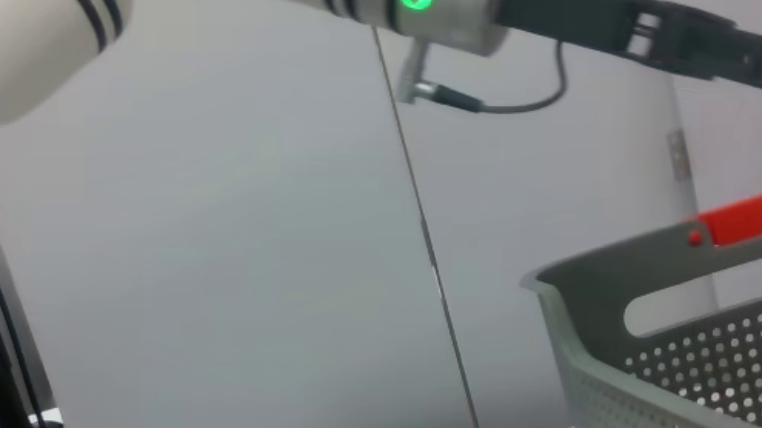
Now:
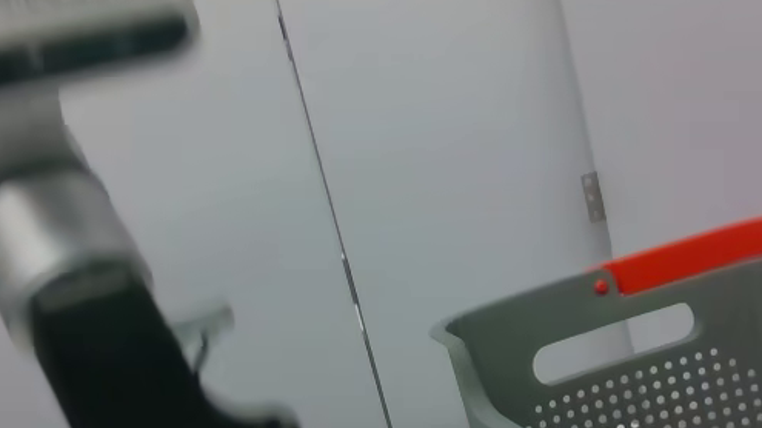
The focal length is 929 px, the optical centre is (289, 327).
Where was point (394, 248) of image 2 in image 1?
[473, 210]
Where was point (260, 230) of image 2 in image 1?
[339, 192]
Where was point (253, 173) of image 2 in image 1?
[331, 135]
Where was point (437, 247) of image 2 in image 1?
[517, 208]
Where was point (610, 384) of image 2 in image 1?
[702, 336]
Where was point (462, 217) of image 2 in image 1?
[542, 178]
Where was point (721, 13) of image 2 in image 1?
out of view
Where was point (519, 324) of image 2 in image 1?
[610, 275]
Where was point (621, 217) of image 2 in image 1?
[708, 176]
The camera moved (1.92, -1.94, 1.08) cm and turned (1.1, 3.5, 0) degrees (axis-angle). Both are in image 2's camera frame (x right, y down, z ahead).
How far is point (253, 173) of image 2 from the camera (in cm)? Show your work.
Same point in image 1: (331, 135)
Lens distortion: small
Corrected for the turn = (331, 135) rotated by (-1.1, -3.5, 0) degrees = (274, 154)
Parallax in x = 274 − 253 = 21 px
Pixels from centre = 274 − 289 = -15 px
Depth = (focal length × move right − pixels from centre × move ahead) / parallax = (929 × 1.92 − (-15) × 1.08) / 21 = (1783.68 − (-16.2)) / 21 = 1799.88 / 21 = 85.7 cm
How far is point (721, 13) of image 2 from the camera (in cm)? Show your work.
Same point in image 1: out of view, so can't triangulate
Depth by eye ≈ 64.5 cm
